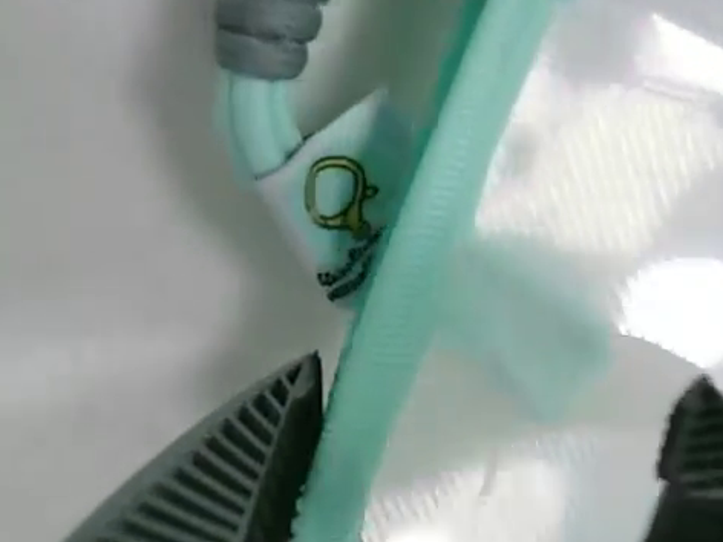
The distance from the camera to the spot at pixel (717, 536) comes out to nine centimetres.
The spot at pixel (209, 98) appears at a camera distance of fourteen centimetres.
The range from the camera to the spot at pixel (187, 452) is ten centimetres.
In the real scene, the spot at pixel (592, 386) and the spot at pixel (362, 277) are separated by seven centimetres, point to point.
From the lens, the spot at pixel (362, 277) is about thirteen centimetres away.
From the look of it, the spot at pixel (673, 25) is fifteen centimetres from the camera.
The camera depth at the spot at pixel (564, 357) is sixteen centimetres.
